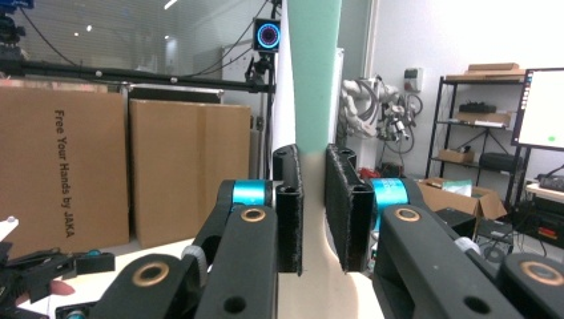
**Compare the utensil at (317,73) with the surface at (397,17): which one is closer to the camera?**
The utensil at (317,73)

